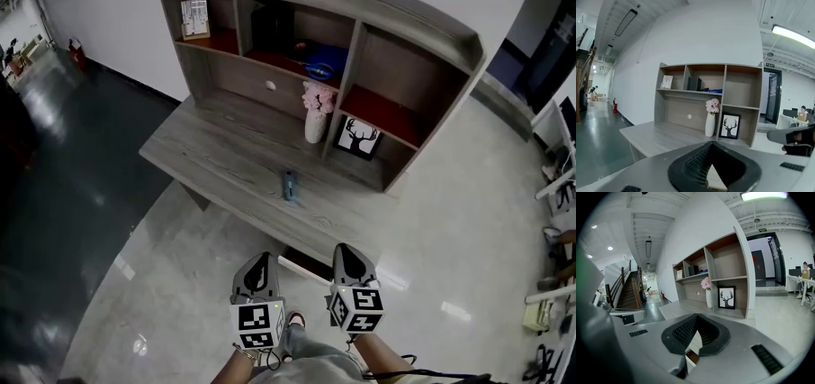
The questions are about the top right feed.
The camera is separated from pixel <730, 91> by 56.8 cm.
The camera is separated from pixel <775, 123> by 193.1 cm.
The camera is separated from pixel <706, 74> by 67.2 cm.
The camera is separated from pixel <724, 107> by 57.9 cm.
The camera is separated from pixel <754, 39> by 50.3 cm.
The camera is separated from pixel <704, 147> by 8.2 cm.
